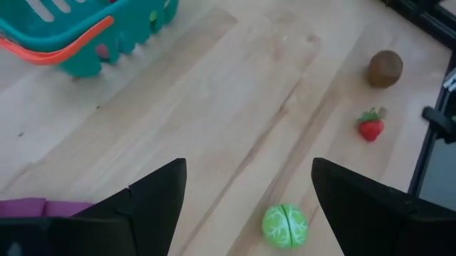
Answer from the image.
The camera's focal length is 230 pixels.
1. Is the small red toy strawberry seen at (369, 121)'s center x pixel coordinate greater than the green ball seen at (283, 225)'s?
yes
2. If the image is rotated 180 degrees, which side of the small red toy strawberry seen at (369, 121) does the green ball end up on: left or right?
right
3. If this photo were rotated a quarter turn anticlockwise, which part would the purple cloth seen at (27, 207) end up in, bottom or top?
bottom
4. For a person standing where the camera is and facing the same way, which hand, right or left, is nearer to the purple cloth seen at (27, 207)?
left
